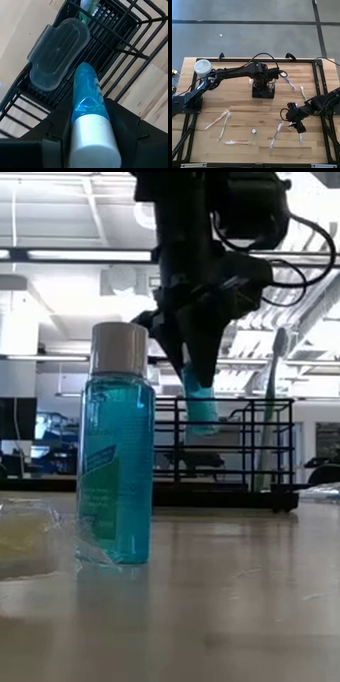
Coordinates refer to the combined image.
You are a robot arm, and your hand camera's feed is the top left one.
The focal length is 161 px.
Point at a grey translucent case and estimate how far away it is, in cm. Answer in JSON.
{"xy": [57, 54], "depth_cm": 12.2}
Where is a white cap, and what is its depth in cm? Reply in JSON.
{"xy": [94, 142], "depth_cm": 6.7}
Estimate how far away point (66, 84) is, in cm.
21.0
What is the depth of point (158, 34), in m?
0.210
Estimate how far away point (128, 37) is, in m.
0.205
